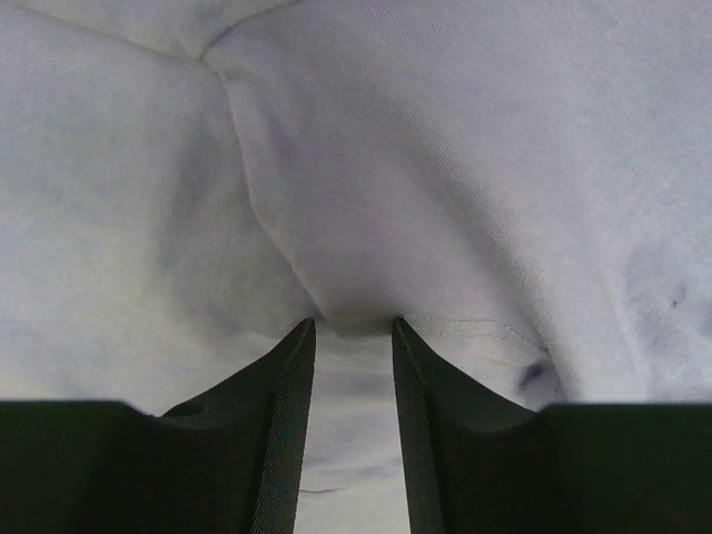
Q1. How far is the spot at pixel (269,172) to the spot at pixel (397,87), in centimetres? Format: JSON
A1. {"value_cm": 4.1}

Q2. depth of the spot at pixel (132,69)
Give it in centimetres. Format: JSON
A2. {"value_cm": 10.4}

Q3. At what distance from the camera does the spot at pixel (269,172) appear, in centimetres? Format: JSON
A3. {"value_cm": 12.2}

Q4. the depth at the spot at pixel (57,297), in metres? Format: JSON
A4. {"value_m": 0.141}

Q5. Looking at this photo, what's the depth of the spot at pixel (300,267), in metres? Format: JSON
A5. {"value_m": 0.140}

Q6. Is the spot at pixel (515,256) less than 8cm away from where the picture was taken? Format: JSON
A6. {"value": false}

